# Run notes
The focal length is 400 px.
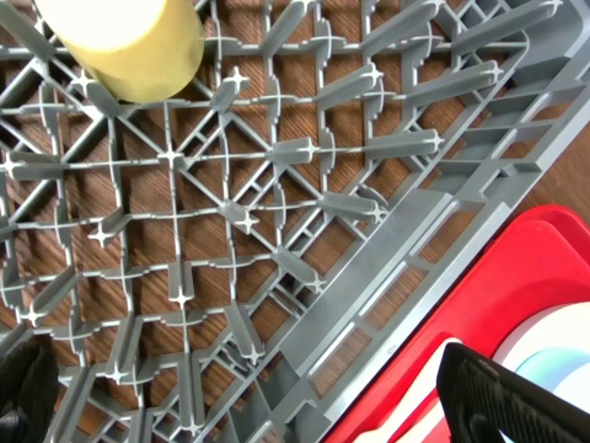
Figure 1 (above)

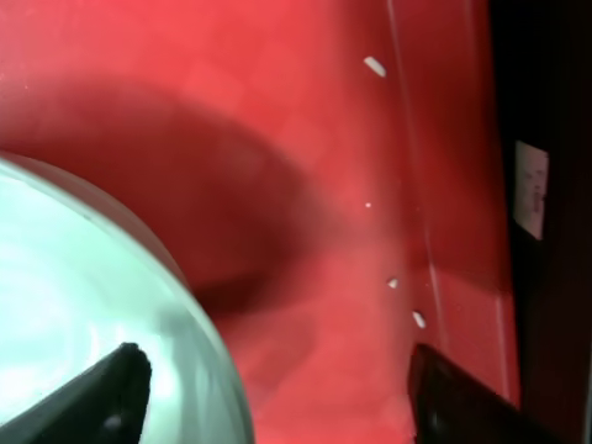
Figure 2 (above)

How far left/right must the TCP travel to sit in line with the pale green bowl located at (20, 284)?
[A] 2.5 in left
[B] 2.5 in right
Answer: [A]
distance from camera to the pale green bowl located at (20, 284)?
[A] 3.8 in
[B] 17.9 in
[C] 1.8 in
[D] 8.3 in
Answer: [A]
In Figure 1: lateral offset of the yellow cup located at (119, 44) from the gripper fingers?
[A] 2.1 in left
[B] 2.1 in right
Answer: [A]
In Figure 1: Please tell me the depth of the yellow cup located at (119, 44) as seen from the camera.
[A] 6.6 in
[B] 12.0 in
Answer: [A]
